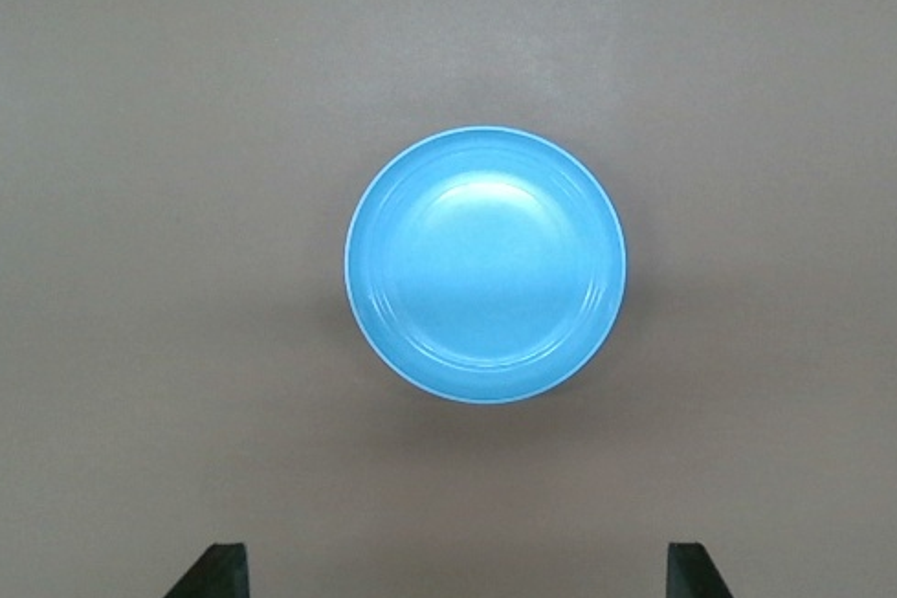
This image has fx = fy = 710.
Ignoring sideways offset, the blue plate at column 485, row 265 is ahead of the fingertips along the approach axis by 359 mm.
